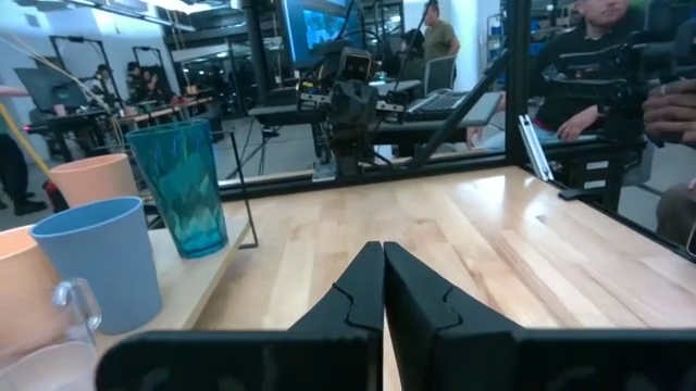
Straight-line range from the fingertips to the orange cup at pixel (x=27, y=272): 32.4 cm.
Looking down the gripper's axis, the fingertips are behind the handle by 11.2 cm.
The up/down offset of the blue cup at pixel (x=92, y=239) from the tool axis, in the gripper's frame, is 6.5 cm down.
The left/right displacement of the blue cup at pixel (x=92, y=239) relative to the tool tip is 20.9 cm to the left.
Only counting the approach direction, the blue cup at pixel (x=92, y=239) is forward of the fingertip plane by 14.4 cm.
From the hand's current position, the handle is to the left.
